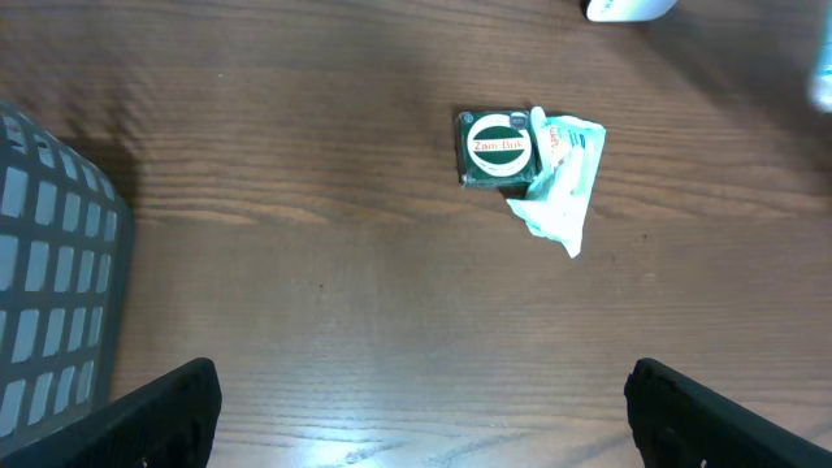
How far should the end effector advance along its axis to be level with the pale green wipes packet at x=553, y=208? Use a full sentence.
Along the tool axis, the pale green wipes packet at x=553, y=208 sits beyond the tool tip by 25.0 centimeters.
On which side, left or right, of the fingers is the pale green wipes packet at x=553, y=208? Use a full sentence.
Relative to the end effector, the pale green wipes packet at x=553, y=208 falls on the right.
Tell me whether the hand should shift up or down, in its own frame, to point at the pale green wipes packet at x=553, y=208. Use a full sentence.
In the gripper's frame, the vertical direction toward the pale green wipes packet at x=553, y=208 is down.
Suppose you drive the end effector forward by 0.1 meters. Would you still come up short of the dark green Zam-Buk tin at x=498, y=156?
Yes.
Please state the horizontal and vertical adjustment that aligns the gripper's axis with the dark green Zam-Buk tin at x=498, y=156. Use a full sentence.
To line the gripper up with the dark green Zam-Buk tin at x=498, y=156 in its own frame, it should move 6.7 centimeters to the right and 2.6 centimeters down.
